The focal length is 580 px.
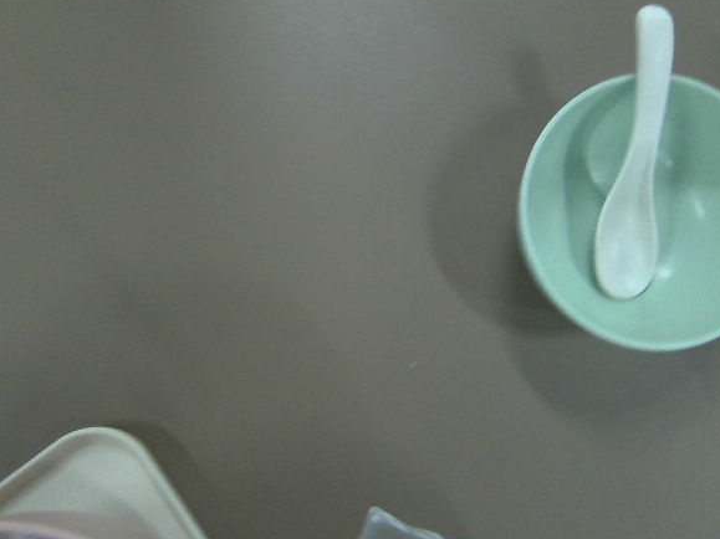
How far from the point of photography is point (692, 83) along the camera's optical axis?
281 mm

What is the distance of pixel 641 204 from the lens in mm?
317

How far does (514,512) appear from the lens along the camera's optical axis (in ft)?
1.06

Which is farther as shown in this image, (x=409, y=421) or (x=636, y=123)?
(x=409, y=421)

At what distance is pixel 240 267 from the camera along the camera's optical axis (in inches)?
13.18

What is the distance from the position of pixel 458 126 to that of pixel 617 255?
11.7 cm

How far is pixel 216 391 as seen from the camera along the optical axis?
1.076 ft

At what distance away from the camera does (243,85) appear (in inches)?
13.56

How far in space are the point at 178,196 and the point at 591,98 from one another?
0.23 metres

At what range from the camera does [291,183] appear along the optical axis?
34.0 cm

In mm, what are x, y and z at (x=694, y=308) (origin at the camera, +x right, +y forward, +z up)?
(170, 295, -20)

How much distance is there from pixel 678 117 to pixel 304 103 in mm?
204

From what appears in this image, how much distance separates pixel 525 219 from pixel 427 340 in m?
0.09

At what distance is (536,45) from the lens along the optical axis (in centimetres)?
35.0

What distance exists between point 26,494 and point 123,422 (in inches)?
2.59

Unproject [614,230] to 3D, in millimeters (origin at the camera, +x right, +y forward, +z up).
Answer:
(140, 319, 22)

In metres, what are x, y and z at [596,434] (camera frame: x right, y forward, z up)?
(0.134, 0.330, -0.094)

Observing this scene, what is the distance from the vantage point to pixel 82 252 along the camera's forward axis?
0.33m

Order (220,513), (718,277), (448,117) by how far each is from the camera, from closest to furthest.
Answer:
(718,277), (220,513), (448,117)

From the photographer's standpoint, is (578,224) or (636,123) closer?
(636,123)

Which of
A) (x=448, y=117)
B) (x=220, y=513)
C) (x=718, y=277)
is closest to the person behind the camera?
(x=718, y=277)

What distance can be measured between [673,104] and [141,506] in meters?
0.36
